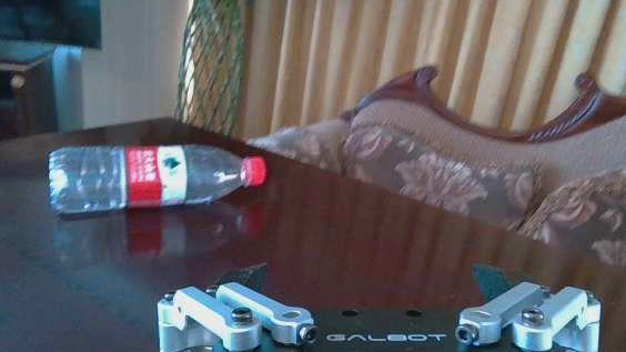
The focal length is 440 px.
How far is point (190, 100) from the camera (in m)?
2.230
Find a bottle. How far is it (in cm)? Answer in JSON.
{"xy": [92, 179], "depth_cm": 40.1}
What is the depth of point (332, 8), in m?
2.411
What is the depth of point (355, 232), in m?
0.457
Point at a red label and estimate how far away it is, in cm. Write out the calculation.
Position in the image: (141, 158)
Edge pixels: (142, 146), (145, 205)
Span in the image = sqrt((145 - 142)**2 + (205 - 146)**2) = 59 px
Physical span ~ 5.9 cm
Distance from the camera = focal length * physical span / span in the image = 440 * 5.9 / 59 = 44.0 cm
